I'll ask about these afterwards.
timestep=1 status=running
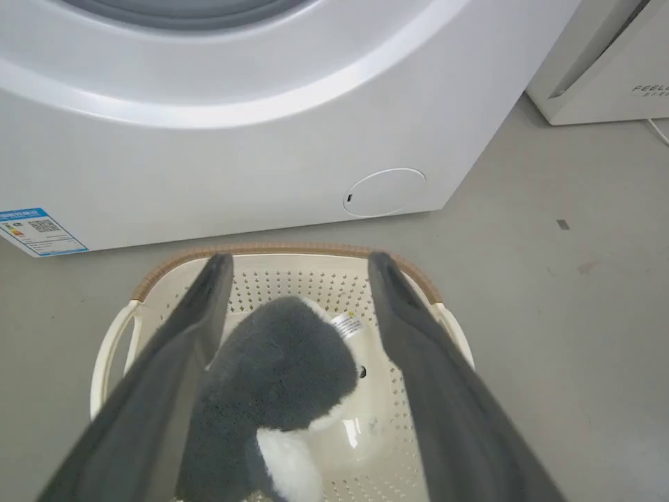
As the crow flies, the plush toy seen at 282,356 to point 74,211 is thirty centimetres.
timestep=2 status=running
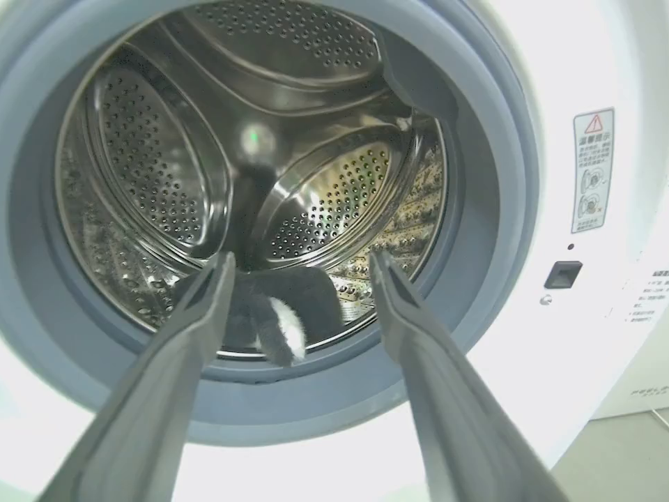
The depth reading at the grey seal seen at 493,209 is twenty-two centimetres.
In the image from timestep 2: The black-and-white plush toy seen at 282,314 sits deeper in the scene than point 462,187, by eleven centimetres.
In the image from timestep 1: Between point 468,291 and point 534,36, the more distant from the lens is point 468,291.
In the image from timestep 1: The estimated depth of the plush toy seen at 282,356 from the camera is thirty-three centimetres.
